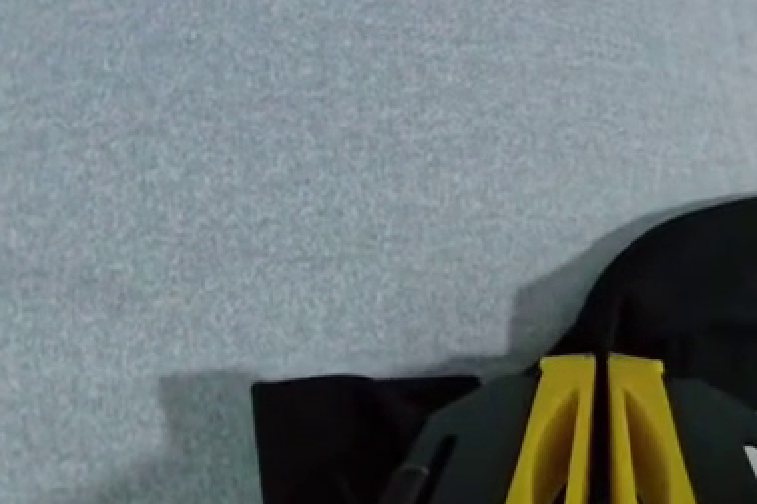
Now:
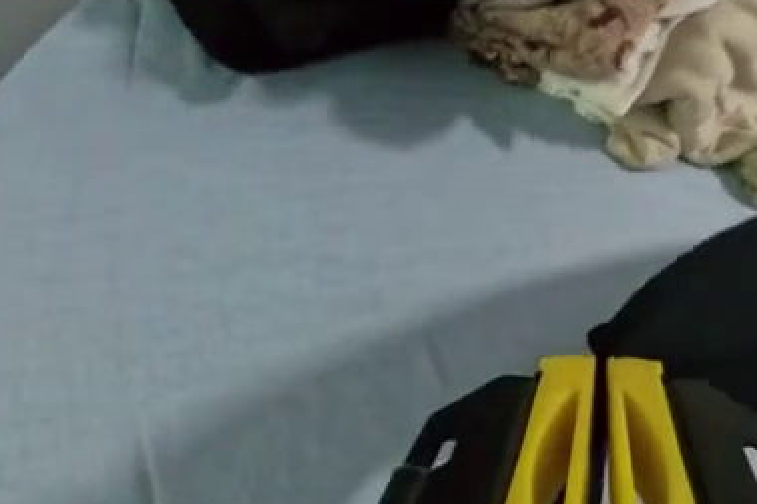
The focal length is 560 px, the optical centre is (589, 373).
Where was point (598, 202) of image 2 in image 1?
out of view
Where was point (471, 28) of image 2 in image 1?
out of view
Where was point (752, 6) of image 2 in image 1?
out of view
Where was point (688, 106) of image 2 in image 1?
out of view
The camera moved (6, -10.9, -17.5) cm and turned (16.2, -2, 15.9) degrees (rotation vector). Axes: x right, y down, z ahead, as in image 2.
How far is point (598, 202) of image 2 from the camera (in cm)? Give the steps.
Same point in image 1: out of view, so can't triangulate
Estimated depth ~ 63.4 cm
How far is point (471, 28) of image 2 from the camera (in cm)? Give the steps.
Same point in image 1: out of view, so can't triangulate
Estimated depth ~ 59.8 cm
